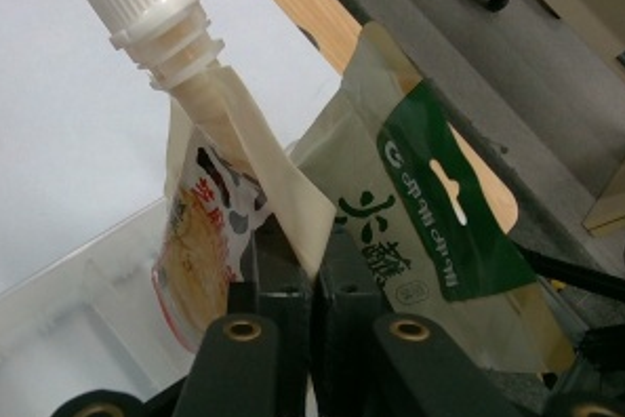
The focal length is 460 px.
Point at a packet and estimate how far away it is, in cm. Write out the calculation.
Position in the image: (377, 154)
Opposite edges: (339, 90), (529, 371)
Apparent size = √((529 − 339)² + (371 − 90)²) = 339 px
True size ≈ 12.8 cm
Distance from the camera = focal length × true size ÷ apparent size = 460 × 12.8 ÷ 339 = 17.4 cm
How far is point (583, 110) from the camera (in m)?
1.55
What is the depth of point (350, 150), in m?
0.20
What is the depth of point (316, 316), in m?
0.09
